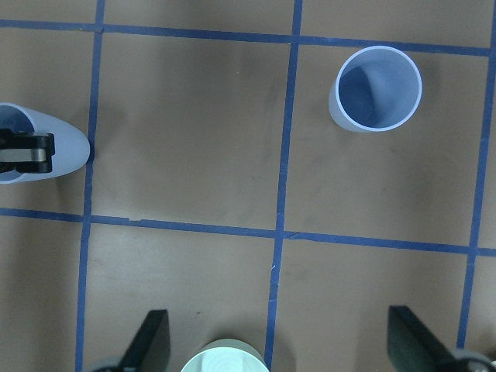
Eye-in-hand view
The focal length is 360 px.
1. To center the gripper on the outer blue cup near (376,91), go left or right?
For the outer blue cup near (376,91), it's right.
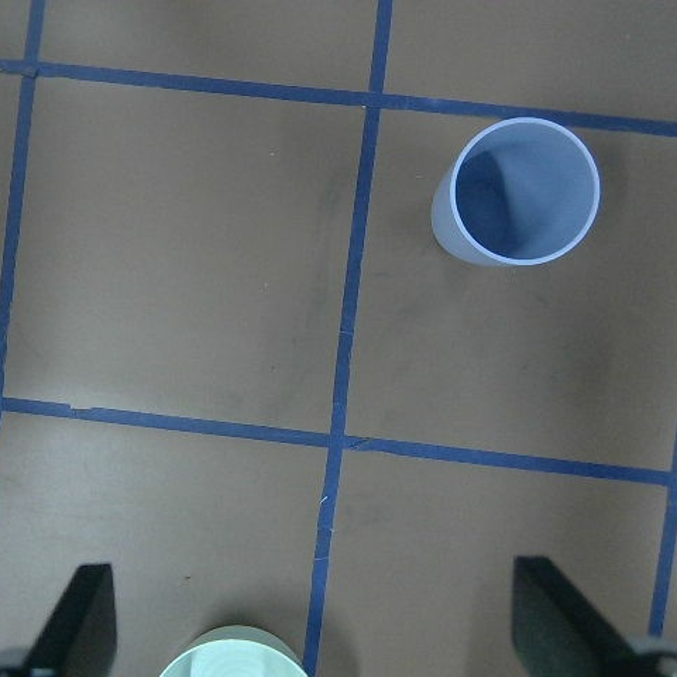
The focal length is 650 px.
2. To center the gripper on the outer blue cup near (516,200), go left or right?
For the outer blue cup near (516,200), it's right.
